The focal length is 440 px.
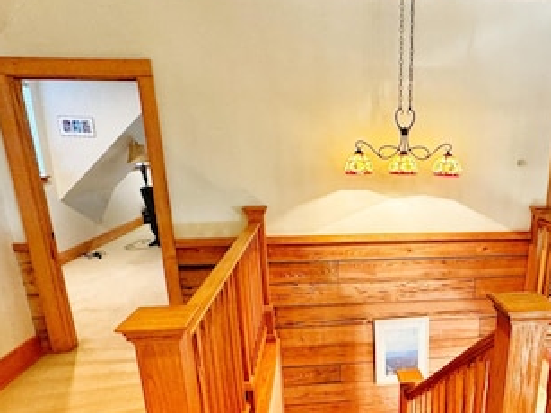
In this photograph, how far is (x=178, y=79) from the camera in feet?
11.2

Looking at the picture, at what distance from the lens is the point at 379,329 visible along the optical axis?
10.9 feet

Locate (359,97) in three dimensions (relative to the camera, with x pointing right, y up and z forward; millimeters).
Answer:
(659, 763, 3333)

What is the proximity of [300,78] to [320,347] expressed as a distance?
2.02 m

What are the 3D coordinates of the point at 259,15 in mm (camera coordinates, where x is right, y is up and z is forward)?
(-31, 1224, 3333)

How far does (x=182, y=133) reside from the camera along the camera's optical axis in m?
3.47

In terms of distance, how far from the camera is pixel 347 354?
3403 millimetres

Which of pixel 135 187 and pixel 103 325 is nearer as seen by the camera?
pixel 103 325

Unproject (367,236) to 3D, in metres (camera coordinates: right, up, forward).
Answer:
(0.74, -0.24, 3.37)

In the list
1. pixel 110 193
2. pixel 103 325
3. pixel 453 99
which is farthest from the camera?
pixel 110 193

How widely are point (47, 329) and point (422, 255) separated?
288 cm

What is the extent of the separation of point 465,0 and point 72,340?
12.6 feet

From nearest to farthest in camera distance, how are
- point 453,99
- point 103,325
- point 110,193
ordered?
point 453,99 < point 103,325 < point 110,193

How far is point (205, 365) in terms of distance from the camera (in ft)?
4.71

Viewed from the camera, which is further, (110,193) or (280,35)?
(110,193)

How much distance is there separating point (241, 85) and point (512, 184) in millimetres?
2163

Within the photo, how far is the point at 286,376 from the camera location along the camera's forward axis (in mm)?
3484

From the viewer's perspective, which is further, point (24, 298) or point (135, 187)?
point (135, 187)

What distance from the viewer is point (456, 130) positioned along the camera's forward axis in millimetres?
3288

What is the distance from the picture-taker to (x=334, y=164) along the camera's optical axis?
339 centimetres

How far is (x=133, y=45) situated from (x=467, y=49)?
228 centimetres

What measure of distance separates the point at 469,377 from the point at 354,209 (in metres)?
1.95

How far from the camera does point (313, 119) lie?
3375mm
